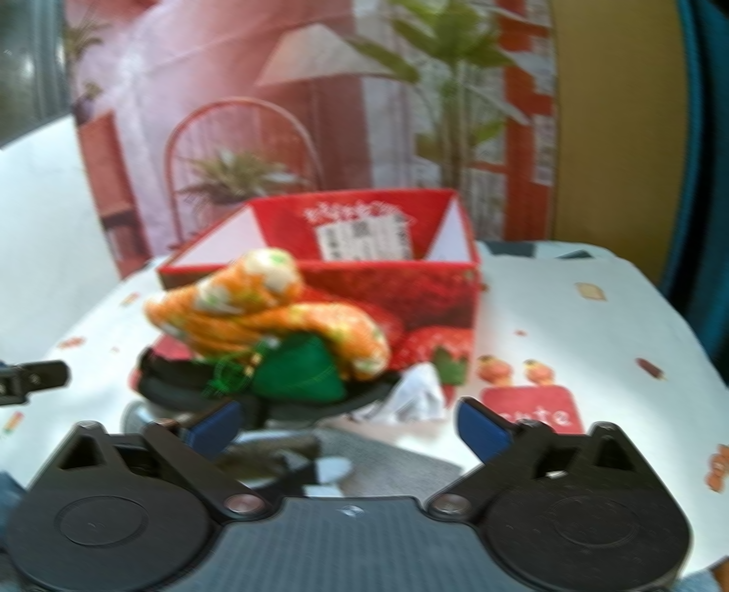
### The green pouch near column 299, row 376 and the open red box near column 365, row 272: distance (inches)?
3.8

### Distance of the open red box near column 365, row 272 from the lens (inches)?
11.1

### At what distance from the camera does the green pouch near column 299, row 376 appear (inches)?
10.3

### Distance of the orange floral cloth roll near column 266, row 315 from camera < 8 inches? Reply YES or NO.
NO

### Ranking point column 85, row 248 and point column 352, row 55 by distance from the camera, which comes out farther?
point column 85, row 248

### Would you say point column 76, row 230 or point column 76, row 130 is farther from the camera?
point column 76, row 230

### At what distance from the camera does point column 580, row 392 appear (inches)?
11.7

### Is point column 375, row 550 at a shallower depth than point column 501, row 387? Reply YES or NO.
YES

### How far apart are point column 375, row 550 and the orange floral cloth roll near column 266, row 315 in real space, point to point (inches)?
9.4

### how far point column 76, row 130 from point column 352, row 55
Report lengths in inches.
33.9

